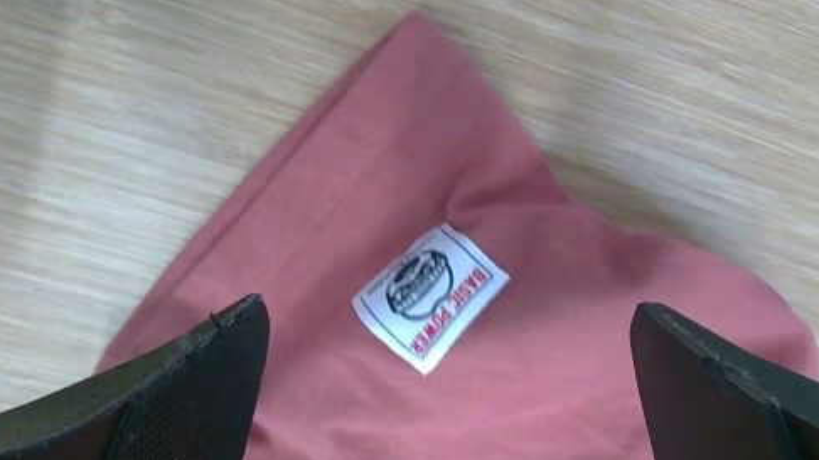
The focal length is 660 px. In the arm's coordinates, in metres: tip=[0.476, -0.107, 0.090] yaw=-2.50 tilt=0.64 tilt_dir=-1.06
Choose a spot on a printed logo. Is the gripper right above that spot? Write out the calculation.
Printed logo: at (428, 294)
Spot straight below the gripper: (435, 230)
Gap right in the image ≈ -0.002 m
Gap up in the image ≈ -0.022 m
Image right, in the arm's axes = (cos(yaw), sin(yaw)) = (cos(-2.50), sin(-2.50)) = (-0.801, -0.598)
Image up, in the arm's axes = (-sin(yaw), cos(yaw)) = (0.598, -0.801)
Move = gap right × image right + gap up × image up = -0.002 × (-0.801, -0.598) + (-0.022) × (0.598, -0.801) = (-0.012, 0.019) m
Goal = tip + move = (0.476, -0.107) + (-0.012, 0.019) = (0.464, -0.088) m
Distance to move = √((-0.012)² + 0.019²) = 0.022 m
Lined up (within 0.02 m)? 0.022 ≥ 0.02, so no
